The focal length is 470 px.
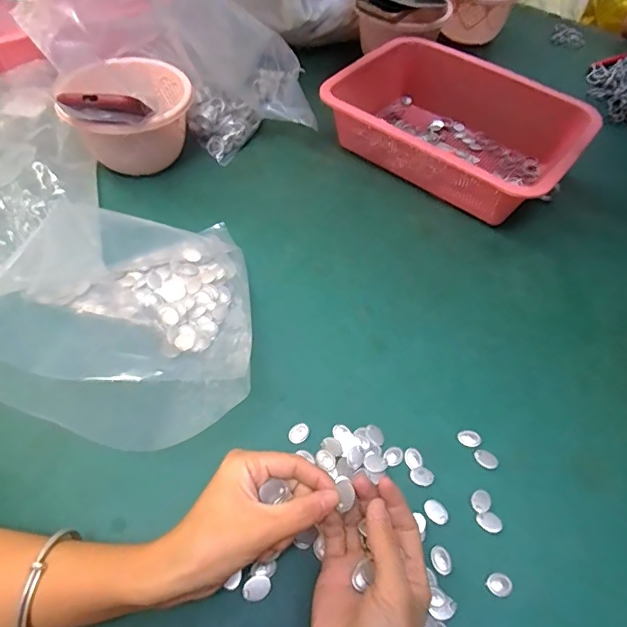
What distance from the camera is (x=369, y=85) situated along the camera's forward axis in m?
0.657

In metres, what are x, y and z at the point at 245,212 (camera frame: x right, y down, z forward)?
(-0.081, -0.121, 0.567)

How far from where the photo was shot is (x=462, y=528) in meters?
0.368

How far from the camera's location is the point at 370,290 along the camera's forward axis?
1.663ft

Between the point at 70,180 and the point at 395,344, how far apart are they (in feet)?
1.434

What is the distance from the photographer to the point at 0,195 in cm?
55.0

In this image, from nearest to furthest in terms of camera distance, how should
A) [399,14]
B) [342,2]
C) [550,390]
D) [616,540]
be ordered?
[616,540]
[550,390]
[399,14]
[342,2]

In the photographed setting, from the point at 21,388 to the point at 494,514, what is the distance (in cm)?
35.3

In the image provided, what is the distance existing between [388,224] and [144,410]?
1.236 ft

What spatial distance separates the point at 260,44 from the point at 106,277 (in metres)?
0.426

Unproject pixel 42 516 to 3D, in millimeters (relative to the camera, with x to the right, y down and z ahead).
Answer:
(-204, 153, 356)

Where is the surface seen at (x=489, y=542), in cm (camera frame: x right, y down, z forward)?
(13.5, 17.6, 36.3)

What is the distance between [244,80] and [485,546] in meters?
0.682

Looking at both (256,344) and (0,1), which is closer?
(256,344)

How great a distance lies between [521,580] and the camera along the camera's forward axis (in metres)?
0.348

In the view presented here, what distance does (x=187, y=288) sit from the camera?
1.549 feet

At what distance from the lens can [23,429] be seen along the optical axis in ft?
1.291

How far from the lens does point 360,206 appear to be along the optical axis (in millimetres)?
597

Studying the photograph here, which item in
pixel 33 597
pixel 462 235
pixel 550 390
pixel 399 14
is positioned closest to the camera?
pixel 33 597

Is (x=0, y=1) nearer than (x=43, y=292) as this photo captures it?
No

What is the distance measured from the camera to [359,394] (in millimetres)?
432

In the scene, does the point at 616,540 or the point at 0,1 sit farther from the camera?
the point at 0,1

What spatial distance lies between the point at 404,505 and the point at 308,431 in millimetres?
113
